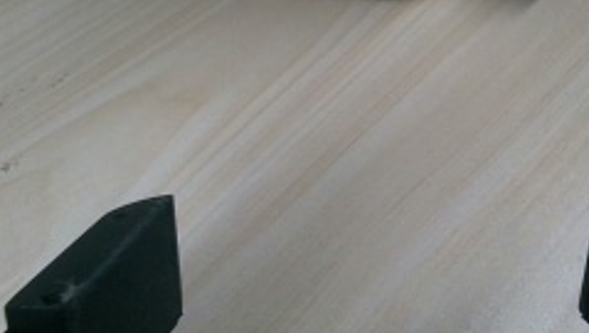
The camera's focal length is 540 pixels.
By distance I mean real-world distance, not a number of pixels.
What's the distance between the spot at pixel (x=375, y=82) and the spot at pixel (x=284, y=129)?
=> About 38 mm.
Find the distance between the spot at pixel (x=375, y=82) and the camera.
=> About 193 mm.
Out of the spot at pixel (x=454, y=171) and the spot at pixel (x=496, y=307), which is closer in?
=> The spot at pixel (x=496, y=307).
